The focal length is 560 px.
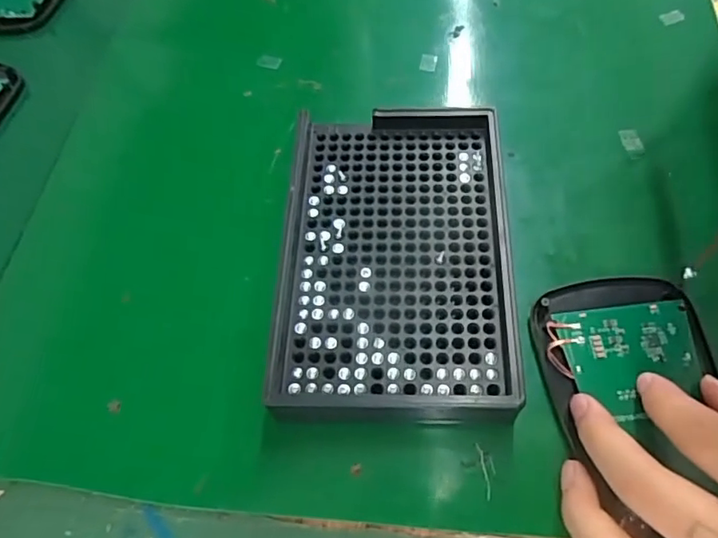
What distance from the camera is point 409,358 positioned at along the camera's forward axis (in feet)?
0.677

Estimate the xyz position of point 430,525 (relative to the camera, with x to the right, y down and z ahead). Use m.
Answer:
(0.025, 0.089, 0.192)

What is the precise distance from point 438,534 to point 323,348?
7.7 centimetres

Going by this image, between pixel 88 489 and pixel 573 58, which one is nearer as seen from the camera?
pixel 88 489

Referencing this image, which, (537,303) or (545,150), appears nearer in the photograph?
(537,303)

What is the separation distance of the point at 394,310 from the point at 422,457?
0.056 meters

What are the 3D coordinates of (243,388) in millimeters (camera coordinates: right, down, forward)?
(-46, 48, 226)

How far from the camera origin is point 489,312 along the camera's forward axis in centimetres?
21.3

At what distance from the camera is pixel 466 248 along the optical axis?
22.7 cm

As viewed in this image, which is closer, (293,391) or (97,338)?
(293,391)

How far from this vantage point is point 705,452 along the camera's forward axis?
159mm

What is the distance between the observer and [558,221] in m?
0.248

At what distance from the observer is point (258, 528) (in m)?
0.197

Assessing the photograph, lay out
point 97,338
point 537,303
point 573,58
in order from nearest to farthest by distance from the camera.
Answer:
point 537,303
point 97,338
point 573,58

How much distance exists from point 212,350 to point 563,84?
0.221 meters

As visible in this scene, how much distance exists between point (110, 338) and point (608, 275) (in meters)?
0.214

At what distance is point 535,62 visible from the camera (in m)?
0.296

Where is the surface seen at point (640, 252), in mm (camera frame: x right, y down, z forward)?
(121, -7, 232)

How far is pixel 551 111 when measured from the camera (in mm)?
280

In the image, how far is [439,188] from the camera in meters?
0.242

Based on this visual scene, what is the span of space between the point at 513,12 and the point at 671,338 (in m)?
0.207

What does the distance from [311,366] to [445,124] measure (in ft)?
0.419

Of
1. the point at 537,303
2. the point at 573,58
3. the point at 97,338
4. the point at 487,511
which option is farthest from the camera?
the point at 573,58
